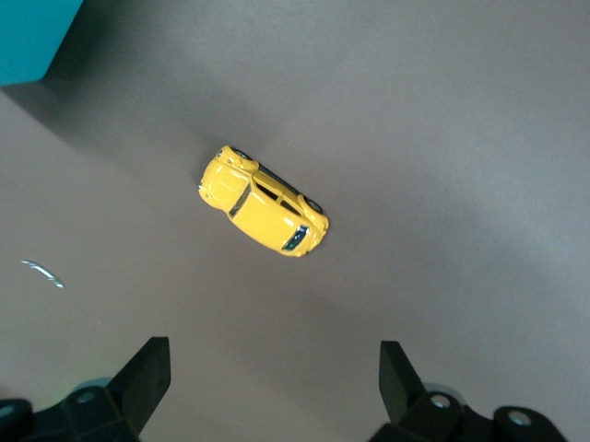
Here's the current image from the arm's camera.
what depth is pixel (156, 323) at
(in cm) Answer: 35cm
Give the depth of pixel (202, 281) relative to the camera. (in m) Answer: 0.33m
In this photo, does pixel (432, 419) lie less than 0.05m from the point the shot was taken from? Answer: nope
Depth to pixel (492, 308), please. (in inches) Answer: 12in
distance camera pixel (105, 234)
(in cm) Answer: 32cm
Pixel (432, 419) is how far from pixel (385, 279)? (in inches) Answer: 9in
